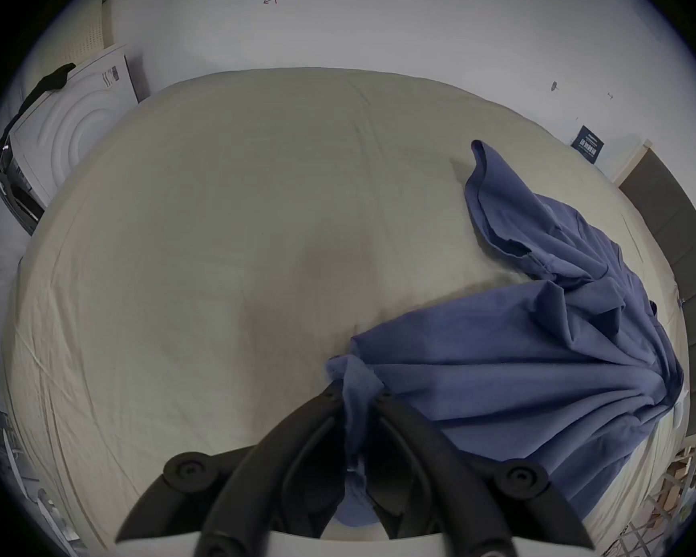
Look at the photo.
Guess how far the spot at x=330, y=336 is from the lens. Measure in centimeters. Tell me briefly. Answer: Estimated at 13.8 centimeters.
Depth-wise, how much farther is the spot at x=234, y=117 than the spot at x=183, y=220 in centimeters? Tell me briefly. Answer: I'd say 9.8 centimeters.
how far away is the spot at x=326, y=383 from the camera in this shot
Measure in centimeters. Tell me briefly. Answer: It's 12.4 centimeters away.
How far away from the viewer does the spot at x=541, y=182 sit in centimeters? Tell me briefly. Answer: Its depth is about 25.5 centimeters.
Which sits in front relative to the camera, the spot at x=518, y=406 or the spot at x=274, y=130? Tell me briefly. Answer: the spot at x=518, y=406
